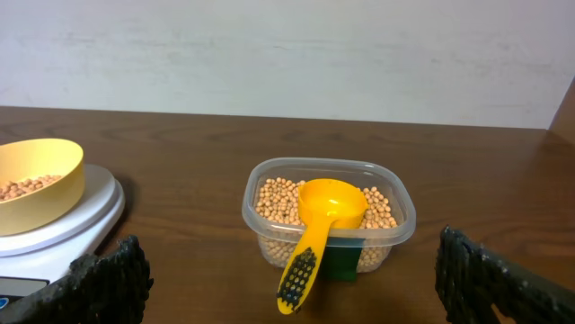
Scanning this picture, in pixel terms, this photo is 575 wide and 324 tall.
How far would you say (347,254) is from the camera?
25.7cm

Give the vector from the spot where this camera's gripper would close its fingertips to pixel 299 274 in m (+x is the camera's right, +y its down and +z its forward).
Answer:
(0.010, 0.042, 0.101)

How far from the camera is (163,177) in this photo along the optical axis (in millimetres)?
422

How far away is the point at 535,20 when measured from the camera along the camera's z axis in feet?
1.709

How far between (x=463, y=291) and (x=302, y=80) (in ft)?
1.771

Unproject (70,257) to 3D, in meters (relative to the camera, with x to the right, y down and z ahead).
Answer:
(-0.200, 0.091, 0.269)

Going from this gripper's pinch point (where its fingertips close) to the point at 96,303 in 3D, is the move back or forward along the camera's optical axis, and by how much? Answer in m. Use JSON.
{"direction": "back", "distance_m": 0.021}

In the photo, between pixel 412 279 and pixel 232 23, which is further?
pixel 232 23

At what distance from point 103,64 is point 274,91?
13.36 inches

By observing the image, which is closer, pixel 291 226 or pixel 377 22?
pixel 291 226

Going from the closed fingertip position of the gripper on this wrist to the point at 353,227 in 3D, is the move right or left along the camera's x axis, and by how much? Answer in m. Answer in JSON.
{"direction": "right", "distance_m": 0.060}

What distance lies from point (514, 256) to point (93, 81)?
743mm

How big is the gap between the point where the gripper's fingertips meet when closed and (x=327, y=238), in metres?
0.141

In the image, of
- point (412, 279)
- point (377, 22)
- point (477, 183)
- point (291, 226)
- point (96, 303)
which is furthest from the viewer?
point (377, 22)

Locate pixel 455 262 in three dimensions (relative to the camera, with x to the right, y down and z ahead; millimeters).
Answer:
(47, 28, 80)

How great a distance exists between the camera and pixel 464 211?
1.255 ft

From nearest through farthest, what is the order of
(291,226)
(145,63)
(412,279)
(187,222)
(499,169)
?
(291,226) → (412,279) → (187,222) → (499,169) → (145,63)

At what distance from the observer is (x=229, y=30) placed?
20.90 inches

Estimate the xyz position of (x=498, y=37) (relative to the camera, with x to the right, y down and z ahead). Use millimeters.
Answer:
(396, -228, 535)

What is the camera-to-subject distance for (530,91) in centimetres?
58.7

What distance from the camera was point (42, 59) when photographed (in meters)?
0.567

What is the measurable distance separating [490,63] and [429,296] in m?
0.502

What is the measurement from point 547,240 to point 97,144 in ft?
2.180

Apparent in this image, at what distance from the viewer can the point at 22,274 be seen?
252 mm

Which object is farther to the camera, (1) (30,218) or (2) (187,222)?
(2) (187,222)

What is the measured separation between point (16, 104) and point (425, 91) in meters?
0.860

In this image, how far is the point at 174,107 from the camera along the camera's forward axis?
61.2 centimetres
